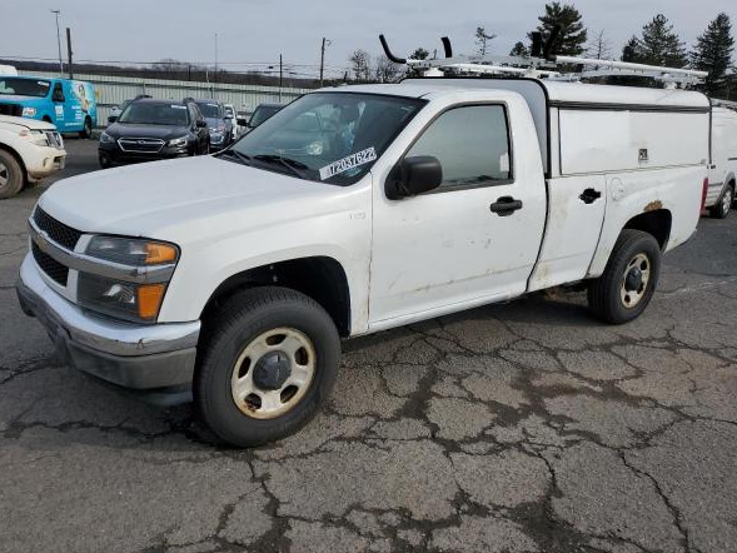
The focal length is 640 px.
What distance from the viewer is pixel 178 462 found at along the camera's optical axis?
123 inches

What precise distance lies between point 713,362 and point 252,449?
139 inches

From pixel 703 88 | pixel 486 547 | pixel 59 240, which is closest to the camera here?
pixel 486 547

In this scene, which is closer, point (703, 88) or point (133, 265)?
point (133, 265)

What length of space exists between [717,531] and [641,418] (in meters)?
1.06

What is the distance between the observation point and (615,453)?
11.2 ft

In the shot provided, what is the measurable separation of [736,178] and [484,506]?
1124 cm

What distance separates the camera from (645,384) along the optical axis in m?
4.33

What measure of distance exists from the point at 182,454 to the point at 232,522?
2.00 feet

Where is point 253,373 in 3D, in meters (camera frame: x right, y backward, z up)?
(-0.58, -3.21, -0.49)

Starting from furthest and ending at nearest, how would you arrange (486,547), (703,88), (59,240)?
(703,88) > (59,240) > (486,547)

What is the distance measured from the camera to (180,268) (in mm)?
2834

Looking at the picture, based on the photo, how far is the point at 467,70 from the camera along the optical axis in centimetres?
604

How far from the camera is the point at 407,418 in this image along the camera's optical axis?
3.69 metres

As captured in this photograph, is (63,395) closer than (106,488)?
No

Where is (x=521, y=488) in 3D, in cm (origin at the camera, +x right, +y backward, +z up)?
(73, -307, -102)

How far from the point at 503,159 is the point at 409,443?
185cm

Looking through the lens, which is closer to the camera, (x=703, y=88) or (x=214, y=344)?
(x=214, y=344)

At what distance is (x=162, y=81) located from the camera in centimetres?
3639

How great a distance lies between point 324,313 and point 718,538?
2.06 m

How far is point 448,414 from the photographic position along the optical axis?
12.3 ft

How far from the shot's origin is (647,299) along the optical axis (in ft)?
18.1

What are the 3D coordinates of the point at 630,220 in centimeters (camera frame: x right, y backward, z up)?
(218, -535, 46)
